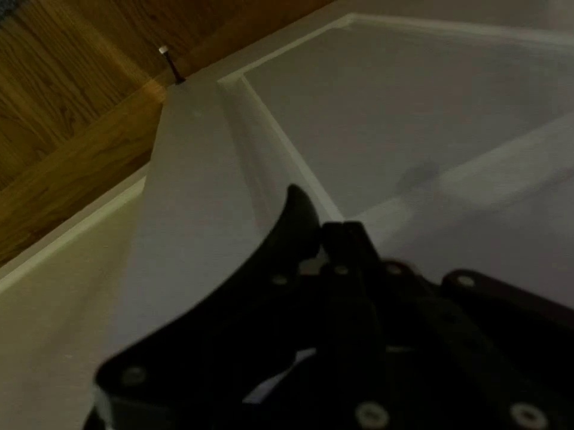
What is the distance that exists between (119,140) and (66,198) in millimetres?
194

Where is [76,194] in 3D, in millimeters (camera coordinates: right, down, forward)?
(-498, -49, 1013)

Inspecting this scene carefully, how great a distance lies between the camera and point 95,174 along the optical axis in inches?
39.44

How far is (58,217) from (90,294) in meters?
0.482

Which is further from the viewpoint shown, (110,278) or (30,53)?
(30,53)

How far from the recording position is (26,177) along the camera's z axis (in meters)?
0.970

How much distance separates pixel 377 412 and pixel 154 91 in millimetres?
981

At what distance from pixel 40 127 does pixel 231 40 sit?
18.00 inches

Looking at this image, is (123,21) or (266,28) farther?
(266,28)

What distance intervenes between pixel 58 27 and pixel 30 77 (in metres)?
0.121

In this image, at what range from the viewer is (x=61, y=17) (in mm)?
851

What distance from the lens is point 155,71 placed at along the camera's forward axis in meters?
0.934

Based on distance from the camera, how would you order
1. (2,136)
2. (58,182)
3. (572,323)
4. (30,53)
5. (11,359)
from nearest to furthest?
1. (572,323)
2. (11,359)
3. (30,53)
4. (2,136)
5. (58,182)

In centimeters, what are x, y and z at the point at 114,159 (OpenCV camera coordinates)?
(-40.0, -12.8, 99.6)

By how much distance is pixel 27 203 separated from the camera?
3.271 feet

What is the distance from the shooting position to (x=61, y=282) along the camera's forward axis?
74.9 cm

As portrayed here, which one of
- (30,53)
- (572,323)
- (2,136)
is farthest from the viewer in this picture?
(2,136)

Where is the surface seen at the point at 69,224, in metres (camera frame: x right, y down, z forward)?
(-0.504, 0.023, 0.990)

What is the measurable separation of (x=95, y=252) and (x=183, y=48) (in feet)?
1.536

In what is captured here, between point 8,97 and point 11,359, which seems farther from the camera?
point 8,97

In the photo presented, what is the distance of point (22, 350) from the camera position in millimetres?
619

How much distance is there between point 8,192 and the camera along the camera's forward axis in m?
0.977

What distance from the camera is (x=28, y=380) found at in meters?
0.542
